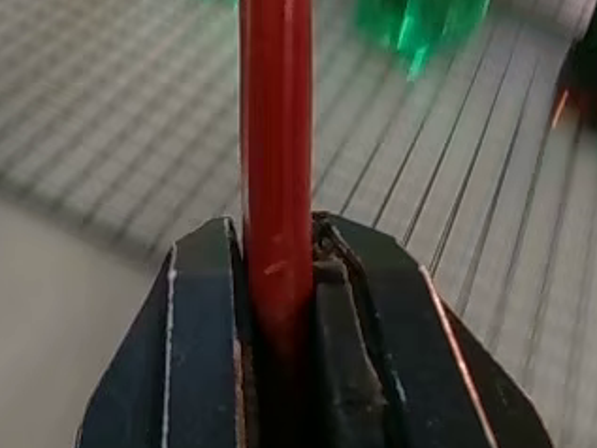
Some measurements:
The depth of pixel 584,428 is 25.7 centimeters.
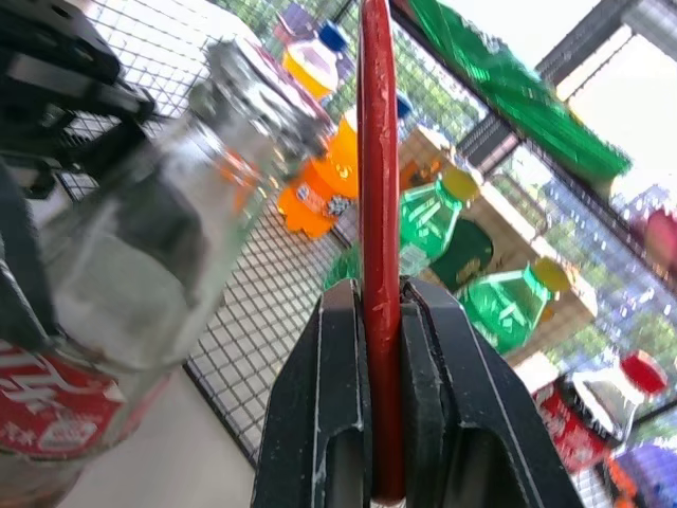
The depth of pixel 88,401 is 11.2 centimeters.
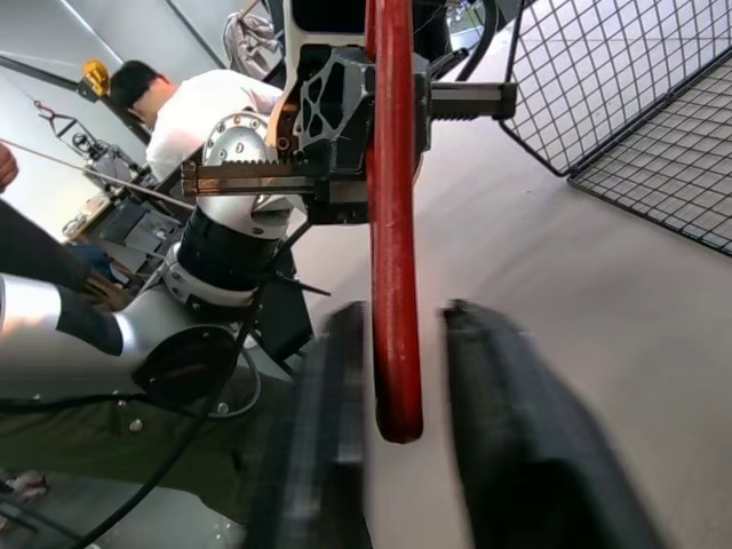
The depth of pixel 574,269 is 26.0 centimeters.
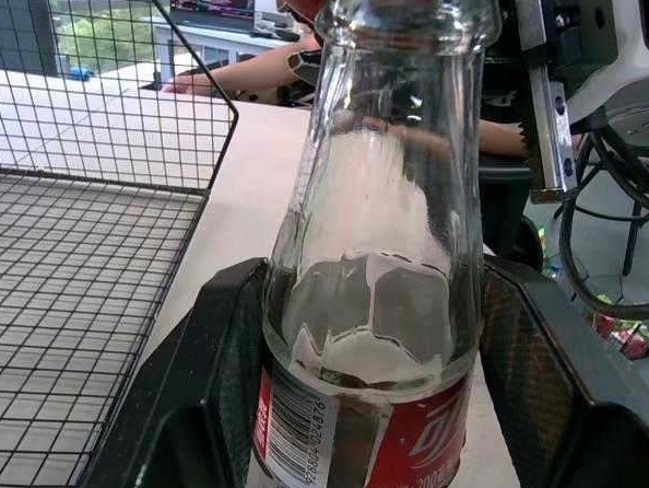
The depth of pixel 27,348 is 19.7 centimeters.
